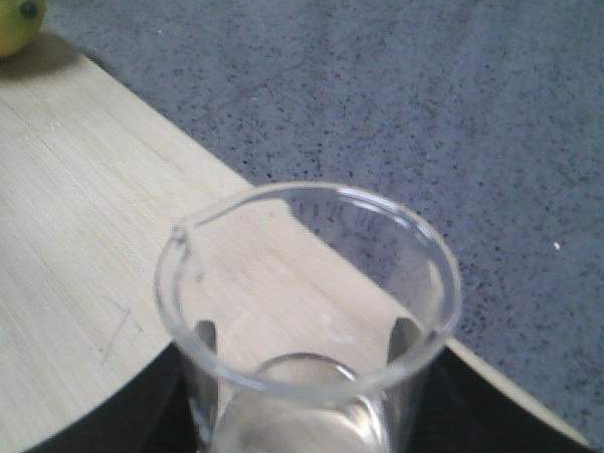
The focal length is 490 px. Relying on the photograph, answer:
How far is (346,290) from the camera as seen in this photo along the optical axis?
0.518 ft

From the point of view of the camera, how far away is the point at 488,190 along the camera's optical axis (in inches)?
8.74

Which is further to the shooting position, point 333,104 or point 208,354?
point 333,104

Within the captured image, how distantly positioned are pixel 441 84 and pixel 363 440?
0.224 m

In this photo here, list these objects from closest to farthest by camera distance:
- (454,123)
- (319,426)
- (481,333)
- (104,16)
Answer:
(319,426) < (481,333) < (454,123) < (104,16)

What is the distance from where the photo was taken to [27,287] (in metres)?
0.172

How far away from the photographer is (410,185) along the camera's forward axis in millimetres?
225

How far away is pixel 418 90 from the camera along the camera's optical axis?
27.4 centimetres

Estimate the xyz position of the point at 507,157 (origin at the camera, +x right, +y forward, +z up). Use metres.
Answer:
(0.099, 0.236, 0.033)

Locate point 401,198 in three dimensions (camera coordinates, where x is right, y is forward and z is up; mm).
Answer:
(45, 219, 13)

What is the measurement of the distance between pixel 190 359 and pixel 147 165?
0.136 m

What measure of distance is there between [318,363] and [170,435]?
5.7cm

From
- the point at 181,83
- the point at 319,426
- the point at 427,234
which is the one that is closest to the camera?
the point at 319,426

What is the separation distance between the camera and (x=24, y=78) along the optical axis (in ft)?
0.839

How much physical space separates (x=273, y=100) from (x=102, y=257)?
0.441 ft

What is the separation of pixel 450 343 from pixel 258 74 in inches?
7.71

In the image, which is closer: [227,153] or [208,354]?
[208,354]

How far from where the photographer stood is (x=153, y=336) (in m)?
0.158

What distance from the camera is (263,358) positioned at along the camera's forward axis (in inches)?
5.23

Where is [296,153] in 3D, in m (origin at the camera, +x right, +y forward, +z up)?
(-0.002, 0.241, 0.036)

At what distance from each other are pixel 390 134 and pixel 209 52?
5.18 inches

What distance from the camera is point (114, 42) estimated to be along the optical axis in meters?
0.316

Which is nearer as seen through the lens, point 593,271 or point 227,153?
point 593,271
